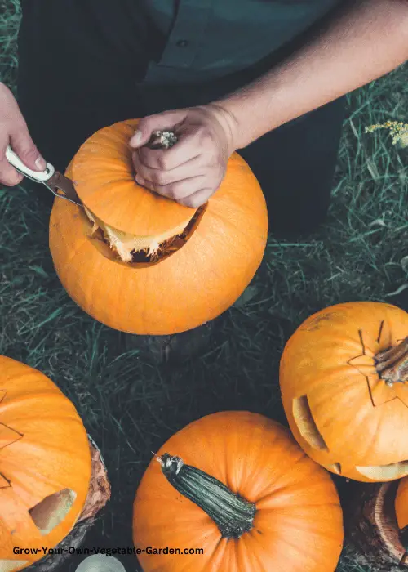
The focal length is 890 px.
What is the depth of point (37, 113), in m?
1.419
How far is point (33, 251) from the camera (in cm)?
155.6
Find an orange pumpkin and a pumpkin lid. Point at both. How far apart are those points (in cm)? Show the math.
Orange pumpkin: pixel (154, 242), depth ≈ 114.1 cm
Pumpkin lid: pixel (121, 186), depth ≈ 111.8 cm
Difference in the image plane ≈ 8.0 cm
Depth difference = 114.1 − 111.8 = 2.3 cm
Total distance = √(difference in the image plane² + depth difference²) = √(8.0² + 2.3²) = 8.3 cm
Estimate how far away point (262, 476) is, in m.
1.174
